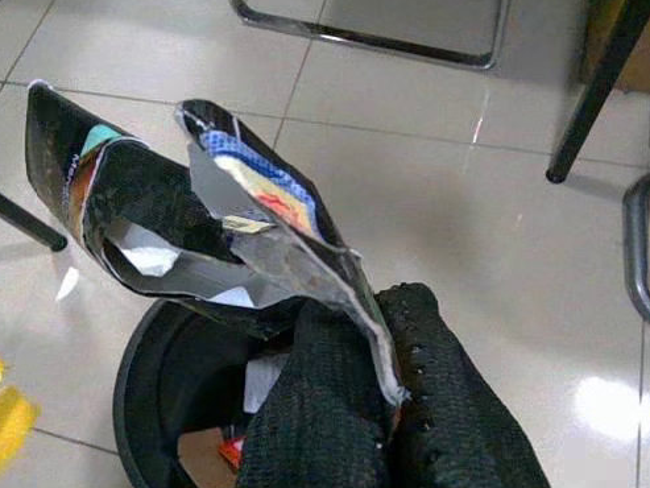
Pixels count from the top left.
I need to know which is nearer the camera, the surface at 642,280 or the bin located at 154,375. the bin located at 154,375
Please compute the straight-line distance between the bin located at 154,375 and the surface at 133,369. 1.4 inches
Can you tell me which is farther away, the surface at 45,265 or the surface at 231,282? the surface at 45,265
What's the straight distance from the surface at 290,45 over to the surface at 45,265? 21.5 inches
I'm trying to tell which is farther from the camera, the surface at 90,224 or the surface at 133,369. the surface at 133,369
